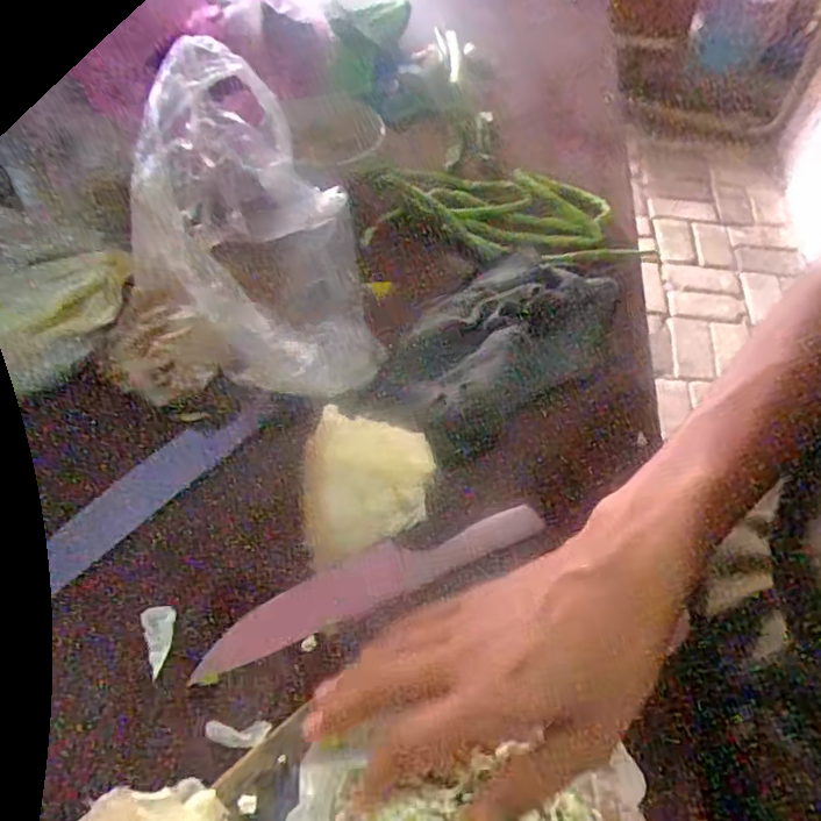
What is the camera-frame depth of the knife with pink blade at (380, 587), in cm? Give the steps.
Edges: (190, 677), (542, 518)
Real size parallel to the image plane ≈ 23.6 cm
Size in the image = √((542 − 190)² + (677 − 518)²) = 386 px
Focal length ≈ 670 px
Depth = focal length × real size ÷ size in the image = 670 × 23.6 ÷ 386 = 41.0 cm
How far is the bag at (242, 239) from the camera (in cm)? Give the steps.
Edges: (194, 36), (276, 392)
Real size parallel to the image plane ≈ 25.8 cm
Size in the image = √((276 − 194)² + (392 − 36)²) = 365 px
Depth = focal length × real size ÷ size in the image = 670 × 25.8 ÷ 365 = 47.4 cm
